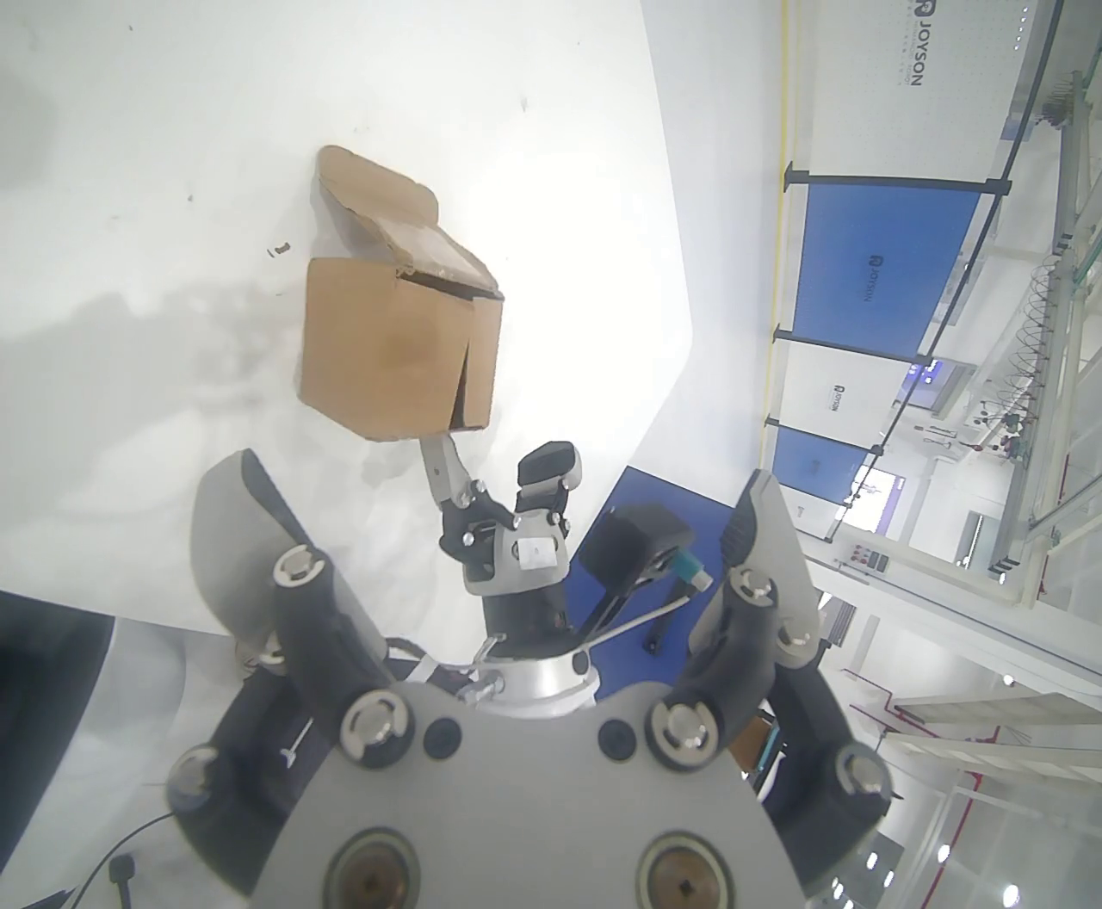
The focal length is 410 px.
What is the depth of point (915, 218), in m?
2.32
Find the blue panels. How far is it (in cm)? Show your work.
Location: (863, 256)
Opposite edges: (801, 255), (949, 276)
Apparent size = sqrt((949 - 801)^2 + (276 - 255)^2) = 149 px
Real size: about 91.9 cm
Distance = focal length * real size / apparent size = 410 * 91.9 / 149 = 252.9 cm
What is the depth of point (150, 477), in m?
0.20
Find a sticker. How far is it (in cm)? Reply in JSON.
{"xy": [535, 552], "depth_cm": 27.2}
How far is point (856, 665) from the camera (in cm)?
542.2
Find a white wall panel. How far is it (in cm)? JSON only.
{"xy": [913, 52], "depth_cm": 173.4}
